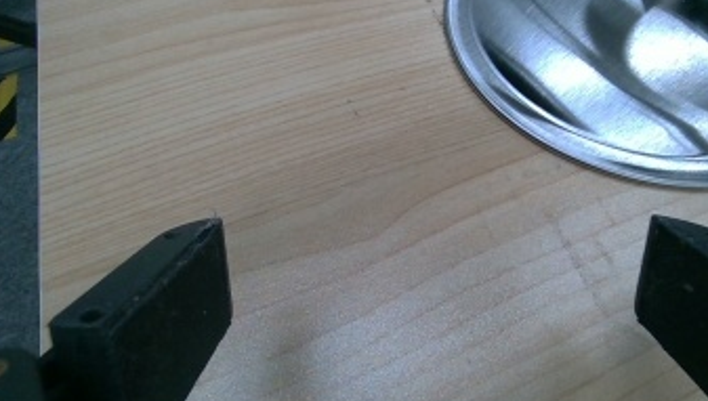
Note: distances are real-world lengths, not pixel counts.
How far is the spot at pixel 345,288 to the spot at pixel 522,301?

48 mm.

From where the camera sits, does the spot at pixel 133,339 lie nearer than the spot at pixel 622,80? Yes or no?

Yes.

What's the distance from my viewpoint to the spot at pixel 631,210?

129 mm.

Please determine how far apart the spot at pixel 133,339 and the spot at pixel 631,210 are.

130 mm.

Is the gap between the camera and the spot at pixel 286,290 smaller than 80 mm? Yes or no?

No.

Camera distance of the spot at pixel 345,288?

128 mm.

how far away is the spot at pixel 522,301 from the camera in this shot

120 mm.

